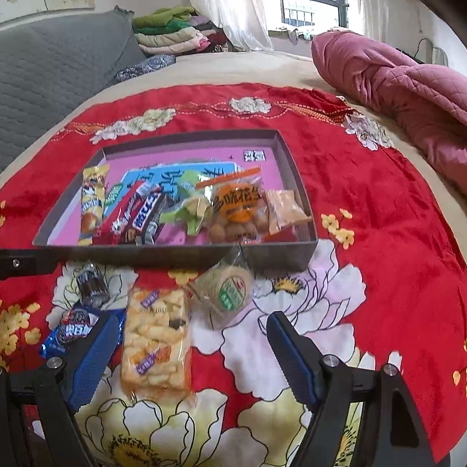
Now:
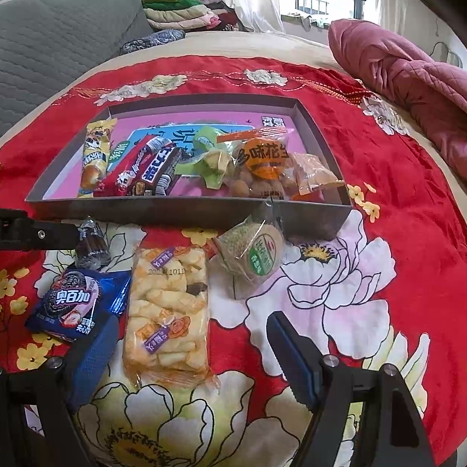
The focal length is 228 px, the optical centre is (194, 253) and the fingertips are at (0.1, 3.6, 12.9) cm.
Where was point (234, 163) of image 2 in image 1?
[211, 208]
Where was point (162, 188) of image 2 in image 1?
[150, 235]
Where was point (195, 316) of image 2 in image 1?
[175, 346]
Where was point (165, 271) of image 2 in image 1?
[152, 310]
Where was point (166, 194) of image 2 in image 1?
[154, 240]
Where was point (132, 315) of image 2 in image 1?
[126, 345]
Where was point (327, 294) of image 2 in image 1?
[294, 322]
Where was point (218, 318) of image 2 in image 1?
[198, 346]
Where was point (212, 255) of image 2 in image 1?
[190, 295]
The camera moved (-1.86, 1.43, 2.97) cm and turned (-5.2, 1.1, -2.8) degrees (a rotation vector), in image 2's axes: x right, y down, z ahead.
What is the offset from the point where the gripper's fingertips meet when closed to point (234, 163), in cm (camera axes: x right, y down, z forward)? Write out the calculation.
Match in image 1: (211, 208)
Lens distortion: too large to triangulate
Depth by eye ≈ 17.1 cm
Right of the camera ≈ 3.2 cm
Down from the camera ≈ -7.3 cm
Offset = (right, down, depth) - fingertips = (3.2, -7.3, 17.1) - (0.1, 3.6, 12.9) = (3.1, -10.9, 4.2) cm
Between the fingers? no
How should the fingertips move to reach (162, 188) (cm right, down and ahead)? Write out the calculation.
Match in image 1: (150, 235)
Lens distortion: small
With the camera's turn undone = (150, 235) rotated by (5.2, -1.1, 2.8) degrees = (146, 212)
Shift in y = 212 - 188 = 24 px
Pixels from centre = 212 - 253 = -41 px
Depth = (focal length × move down - pixels from centre × move ahead) / shift = (228 × 1.43 - (-41) × 2.97) / 24 = (326.04 - (-121.77)) / 24 = 447.81 / 24 = 18.7 cm
Right of the camera ≈ -2.7 cm
Down from the camera ≈ -5.5 cm
Offset = (right, down, depth) - fingertips = (-2.7, -5.5, 18.7) - (0.1, 3.6, 12.9) = (-2.8, -9.1, 5.8) cm
Between the fingers? no
